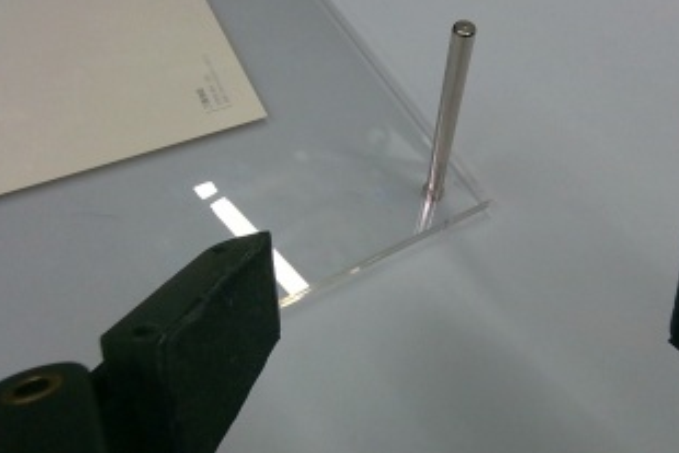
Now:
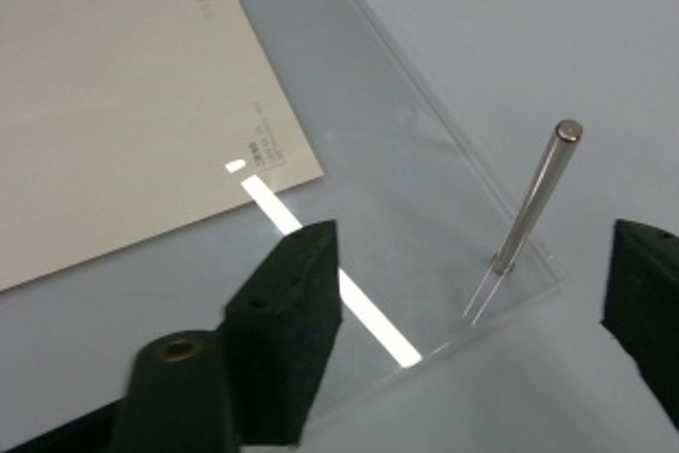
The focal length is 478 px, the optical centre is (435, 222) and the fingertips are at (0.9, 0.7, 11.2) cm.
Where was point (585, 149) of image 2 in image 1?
[514, 100]
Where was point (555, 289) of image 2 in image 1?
[481, 214]
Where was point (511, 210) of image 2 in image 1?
[432, 136]
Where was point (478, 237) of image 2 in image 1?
[410, 170]
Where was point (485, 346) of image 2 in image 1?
[416, 263]
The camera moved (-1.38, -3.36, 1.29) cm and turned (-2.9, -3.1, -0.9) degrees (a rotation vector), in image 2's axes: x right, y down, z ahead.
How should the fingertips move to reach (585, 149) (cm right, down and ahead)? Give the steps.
Same point in image 1: (514, 100)
Lens distortion: small
Without the rotation = (514, 100) rotated by (2.9, 3.1, 0.9) degrees = (544, 74)
Disparity in y = 74 − 149 = -75 px
Pixels from centre = 74 − 222 = -148 px
Depth = (focal length × move down − pixels from centre × move ahead) ÷ disparity = (478 × (-3.36) − (-148) × 1.29) ÷ (-75) = (-1606.08 − (-190.92)) ÷ (-75) = -1415.16 ÷ (-75) = 18.9 cm
Right of the camera = (x − centre x) × depth ÷ focal length = (585 − 435) × 18.9 ÷ 478 = 5.9 cm
Down from the camera = (y − centre y) × depth ÷ focal length = (149 − 222) × 18.9 ÷ 478 = -2.9 cm
From the fingertips = (right, down, depth) − fingertips = (5.9, -2.9, 18.9) − (0.9, 0.7, 11.2) = (5.0, -3.6, 7.7) cm
Would the fingertips close on that exact spot? no
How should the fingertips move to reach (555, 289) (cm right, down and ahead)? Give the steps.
Same point in image 1: (481, 214)
Lens distortion: small
Without the rotation = (481, 214) rotated by (2.9, 3.1, 0.9) degrees = (508, 191)
Disparity in y = 191 − 289 = -98 px
Pixels from centre = 191 − 222 = -31 px
Depth = (focal length × move down − pixels from centre × move ahead) ÷ disparity = (478 × (-3.36) − (-31) × 1.29) ÷ (-98) = (-1606.08 − (-39.99)) ÷ (-98) = -1566.09 ÷ (-98) = 16.0 cm
Right of the camera = (x − centre x) × depth ÷ focal length = (555 − 435) × 16.0 ÷ 478 = 4.0 cm
Down from the camera = (y − centre y) × depth ÷ focal length = (289 − 222) × 16.0 ÷ 478 = 2.2 cm
From the fingertips = (right, down, depth) − fingertips = (4.0, 2.2, 16.0) − (0.9, 0.7, 11.2) = (3.1, 1.5, 4.8) cm
Would the fingertips close on that exact spot? no
